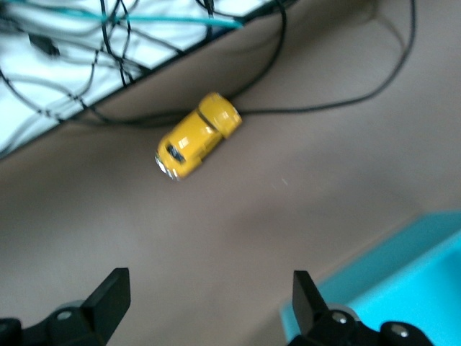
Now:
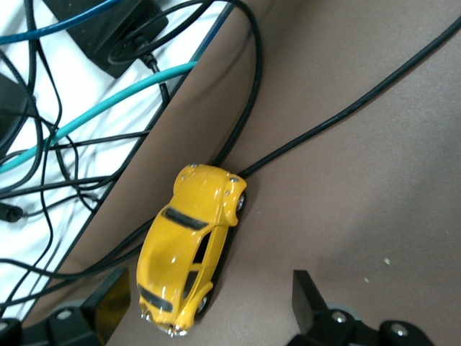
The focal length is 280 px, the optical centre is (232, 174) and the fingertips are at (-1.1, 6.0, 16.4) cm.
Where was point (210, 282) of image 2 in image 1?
[201, 161]
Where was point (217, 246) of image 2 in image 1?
[214, 144]
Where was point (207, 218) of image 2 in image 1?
[219, 127]
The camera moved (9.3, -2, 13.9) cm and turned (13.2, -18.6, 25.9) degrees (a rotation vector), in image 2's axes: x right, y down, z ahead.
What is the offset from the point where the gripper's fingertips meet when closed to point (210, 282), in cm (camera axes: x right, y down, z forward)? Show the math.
Same point in image 1: (201, 161)
Lens distortion: small
Corrected for the turn = (201, 161) rotated by (-13.2, 18.6, -25.9) degrees = (303, 219)
Parallax in x = 303 − 210 = 93 px
Pixels from centre = 303 − 232 = 71 px
Depth = (focal length × move right − pixels from centre × move ahead) / parallax = (280 × 9.3 − 71 × 13.9) / 93 = (2604 − 986.9) / 93 = 1617.1 / 93 = 17.4 cm
Right of the camera = (x − centre x) × depth / focal length = (210 − 232) × 17.4 / 280 = -1.4 cm
Down from the camera = (y − centre y) × depth / focal length = (282 − 174) × 17.4 / 280 = 6.7 cm
From the fingertips = (right, down, depth) − fingertips = (-1.4, 6.7, 17.4) − (-1.1, 6.0, 16.4) = (-0.3, 0.7, 1.0) cm
Between the fingers? maybe
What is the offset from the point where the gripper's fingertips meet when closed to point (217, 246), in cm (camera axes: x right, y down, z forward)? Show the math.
Same point in image 1: (214, 144)
Lens distortion: small
Corrected for the turn = (214, 144) rotated by (-13.2, 18.6, -25.9) degrees = (307, 197)
Parallax in x = 307 − 217 = 90 px
Pixels from centre = 307 − 232 = 75 px
Depth = (focal length × move right − pixels from centre × move ahead) / parallax = (280 × 9.3 − 75 × 13.9) / 90 = (2604 − 1042.5) / 90 = 1561.5 / 90 = 17.4 cm
Right of the camera = (x − centre x) × depth / focal length = (217 − 232) × 17.4 / 280 = -0.9 cm
Down from the camera = (y − centre y) × depth / focal length = (246 − 174) × 17.4 / 280 = 4.5 cm
From the fingertips = (right, down, depth) − fingertips = (-0.9, 4.5, 17.4) − (-1.1, 6.0, 16.4) = (0.2, -1.5, 1.0) cm
Between the fingers? maybe
